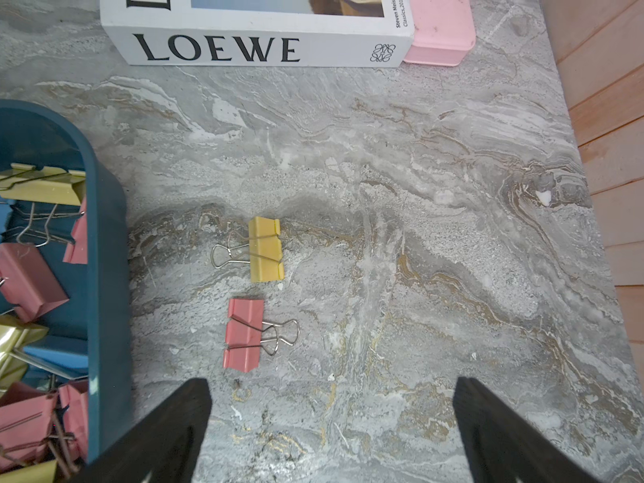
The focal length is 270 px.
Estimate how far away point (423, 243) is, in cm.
27.8
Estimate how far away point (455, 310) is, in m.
0.272
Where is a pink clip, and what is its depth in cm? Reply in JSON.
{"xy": [31, 289], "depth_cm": 19.0}
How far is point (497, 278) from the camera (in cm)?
28.8
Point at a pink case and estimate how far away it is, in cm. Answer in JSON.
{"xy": [444, 31], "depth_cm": 29.2}
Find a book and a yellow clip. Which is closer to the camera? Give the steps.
Book: at (160, 32), depth ≈ 22.4 cm
Yellow clip: at (53, 185), depth ≈ 20.2 cm
Depths: 20.2 < 22.4
Closer to the camera: yellow clip
